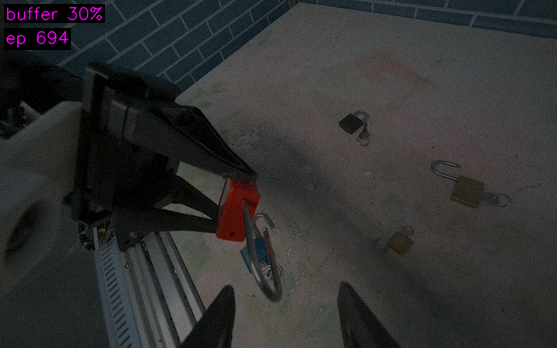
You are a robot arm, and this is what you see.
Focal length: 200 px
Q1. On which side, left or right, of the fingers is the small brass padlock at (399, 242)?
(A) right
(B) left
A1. A

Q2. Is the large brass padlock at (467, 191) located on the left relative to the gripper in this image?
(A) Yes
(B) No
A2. B

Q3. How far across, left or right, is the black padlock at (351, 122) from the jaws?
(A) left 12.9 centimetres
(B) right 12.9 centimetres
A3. B

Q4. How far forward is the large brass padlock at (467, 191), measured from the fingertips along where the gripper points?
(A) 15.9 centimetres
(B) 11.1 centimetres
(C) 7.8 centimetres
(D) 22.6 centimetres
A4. A

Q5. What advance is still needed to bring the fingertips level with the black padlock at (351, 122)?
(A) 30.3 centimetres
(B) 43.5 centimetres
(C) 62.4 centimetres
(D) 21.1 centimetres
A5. A

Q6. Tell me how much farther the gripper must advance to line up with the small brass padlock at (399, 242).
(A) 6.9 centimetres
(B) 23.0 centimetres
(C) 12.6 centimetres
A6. C

